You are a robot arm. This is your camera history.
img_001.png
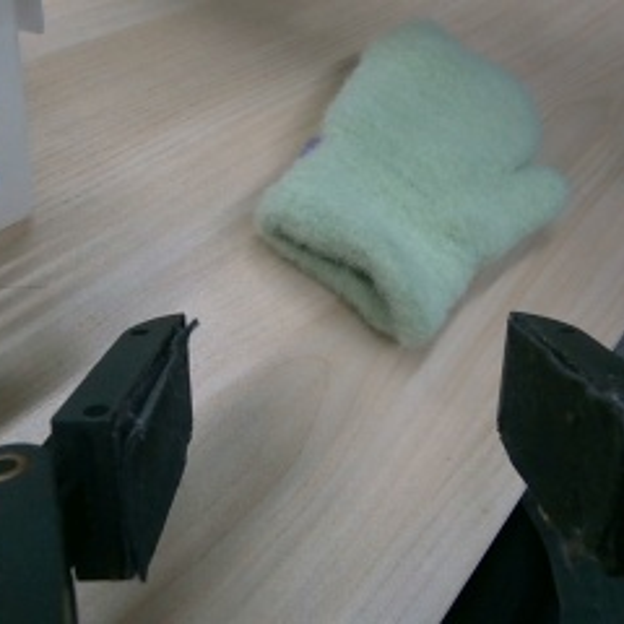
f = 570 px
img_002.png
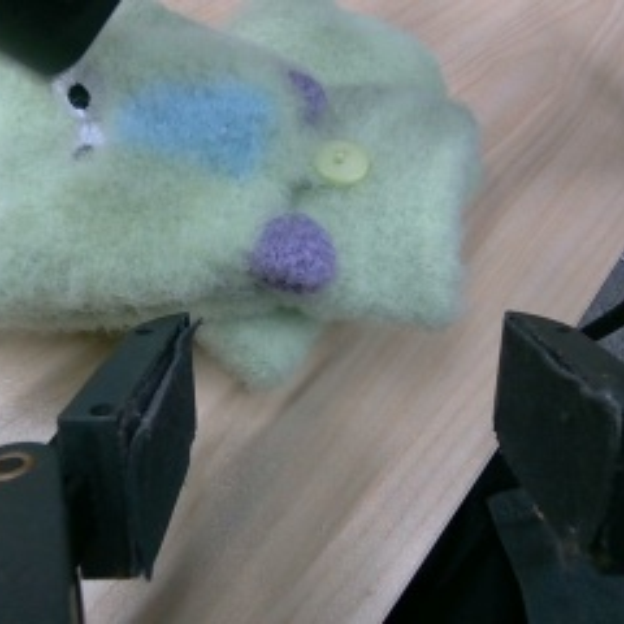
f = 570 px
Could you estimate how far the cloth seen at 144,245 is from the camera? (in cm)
11.2 cm
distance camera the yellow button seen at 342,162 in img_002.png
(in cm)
12.9 cm
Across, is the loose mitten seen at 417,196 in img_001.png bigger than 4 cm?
yes
